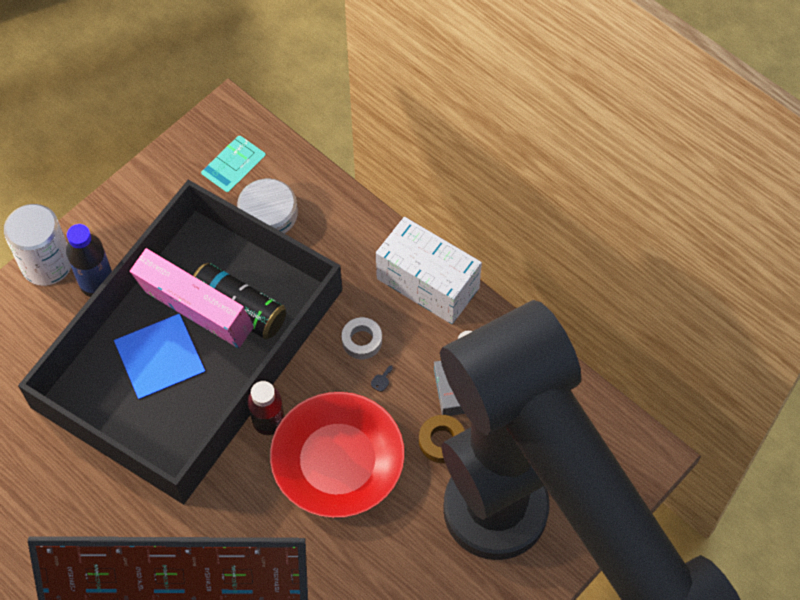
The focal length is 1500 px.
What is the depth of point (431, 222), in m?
2.824
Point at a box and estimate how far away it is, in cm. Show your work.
Position in the image: (192, 298)
Opposite edges: (135, 264), (249, 332)
Apparent span = sqrt((249 - 135)^2 + (332 - 264)^2) = 133 px
Real span: about 17.8 cm
Distance from the camera = focal length * real span / apparent span = 1500 * 17.8 / 133 = 200.8 cm
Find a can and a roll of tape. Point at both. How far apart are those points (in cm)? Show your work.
Can: pixel (270, 203), depth: about 216.3 cm
Roll of tape: pixel (358, 327), depth: about 209.5 cm
Gap across the image: about 21.9 cm
Depth gap = 216.3 - 209.5 = 6.8 cm
Total distance = sqrt(gap across the image^2 + depth gap^2) = sqrt(21.9^2 + 6.8^2) = 22.9 cm
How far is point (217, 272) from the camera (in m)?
2.091
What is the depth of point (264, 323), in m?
2.057
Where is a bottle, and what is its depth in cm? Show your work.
Position in the image: (265, 408)
Opposite edges: (250, 411), (282, 404)
Apparent span = sqrt((282 - 250)^2 + (411 - 404)^2) = 33 px
Real span: about 4.3 cm
Distance from the camera = focal length * real span / apparent span = 1500 * 4.3 / 33 = 195.5 cm
